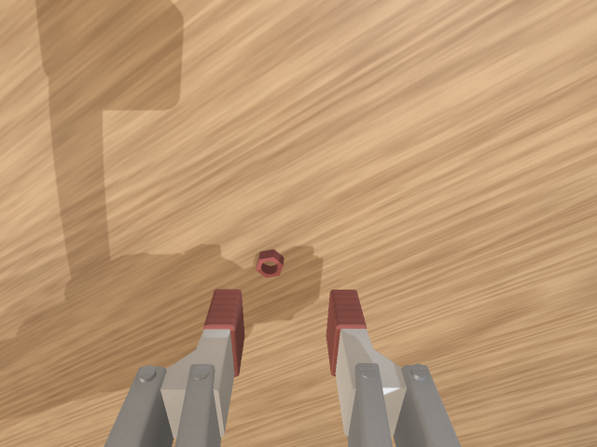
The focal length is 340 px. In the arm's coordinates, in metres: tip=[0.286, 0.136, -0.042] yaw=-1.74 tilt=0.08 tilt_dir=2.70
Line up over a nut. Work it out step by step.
Nut: at (270, 268)
Spot straight below the gripper: (288, 245)
Gap right in the image: about -0.010 m
Gap up in the image: about -0.014 m
Image right, in the arm's axes = (cos(yaw), sin(yaw)) = (cos(-1.74), sin(-1.74)) = (-0.168, -0.986)
Image up, in the arm's axes = (-sin(yaw), cos(yaw)) = (0.986, -0.168)
Move = gap right * image right + gap up * image up = -0.010 * (-0.168, -0.986) + (-0.014) * (0.986, -0.168) = (-0.012, 0.012) m
Goal = tip + move = (0.286, 0.136) + (-0.012, 0.012) = (0.274, 0.148) m
Distance to move = sqrt((-0.012)^2 + 0.012^2) = 0.017 m
Already lined up (within 0.02 m)? 0.017 < 0.02, so yes
